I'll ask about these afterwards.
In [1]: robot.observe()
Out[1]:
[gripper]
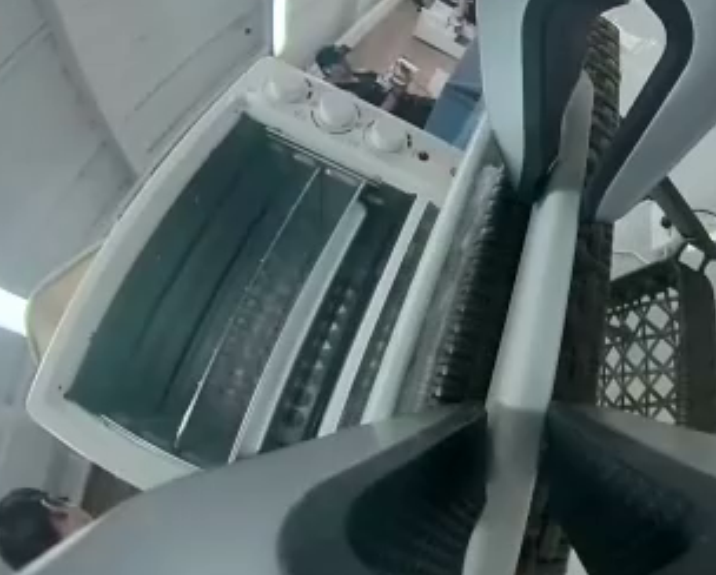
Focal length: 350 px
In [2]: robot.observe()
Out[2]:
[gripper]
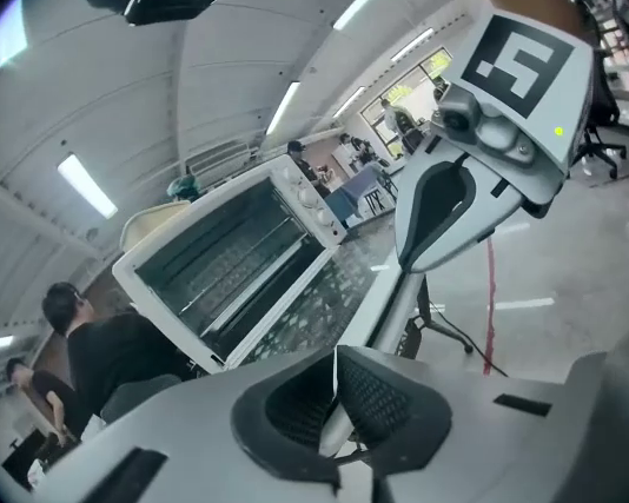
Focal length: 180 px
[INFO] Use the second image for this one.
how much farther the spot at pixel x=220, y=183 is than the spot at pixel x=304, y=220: 130.4 inches.
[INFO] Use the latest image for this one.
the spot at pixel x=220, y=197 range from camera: 12.6 inches.
